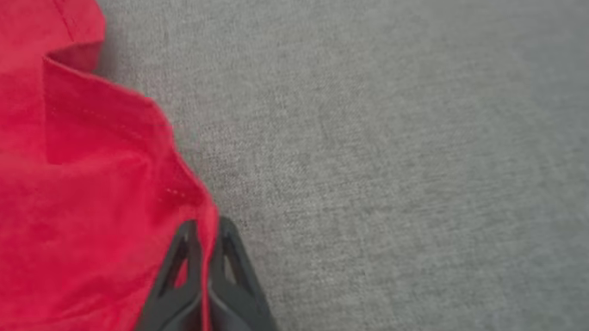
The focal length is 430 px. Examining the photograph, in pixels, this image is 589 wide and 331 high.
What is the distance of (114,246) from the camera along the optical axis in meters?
0.12

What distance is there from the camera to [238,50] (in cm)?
16.3

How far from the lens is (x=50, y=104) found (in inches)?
5.32

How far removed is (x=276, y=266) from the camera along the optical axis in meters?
0.12

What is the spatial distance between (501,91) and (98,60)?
0.473ft

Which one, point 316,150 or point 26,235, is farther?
point 316,150

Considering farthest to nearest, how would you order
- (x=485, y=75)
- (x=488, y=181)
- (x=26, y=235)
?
(x=485, y=75) → (x=488, y=181) → (x=26, y=235)

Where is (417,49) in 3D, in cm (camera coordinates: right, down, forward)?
(4.1, -4.0, 16.0)

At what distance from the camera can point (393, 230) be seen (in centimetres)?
12.5

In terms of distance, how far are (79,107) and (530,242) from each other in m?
0.14

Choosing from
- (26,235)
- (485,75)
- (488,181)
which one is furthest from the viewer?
(485,75)

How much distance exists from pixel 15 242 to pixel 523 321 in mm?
137

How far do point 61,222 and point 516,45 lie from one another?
158 mm

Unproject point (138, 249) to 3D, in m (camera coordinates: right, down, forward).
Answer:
(-0.044, 0.024, 0.113)

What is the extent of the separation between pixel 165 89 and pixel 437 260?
10.5 cm

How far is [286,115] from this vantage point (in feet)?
0.48

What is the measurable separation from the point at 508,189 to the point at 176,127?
10.1cm

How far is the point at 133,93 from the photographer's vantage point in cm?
13.1

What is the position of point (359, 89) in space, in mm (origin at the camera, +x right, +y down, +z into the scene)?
(21, -25, 151)

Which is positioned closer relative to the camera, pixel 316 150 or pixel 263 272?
pixel 263 272

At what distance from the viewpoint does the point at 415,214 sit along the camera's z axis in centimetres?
12.7

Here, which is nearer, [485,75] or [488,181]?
[488,181]

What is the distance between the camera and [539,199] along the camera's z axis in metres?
0.13
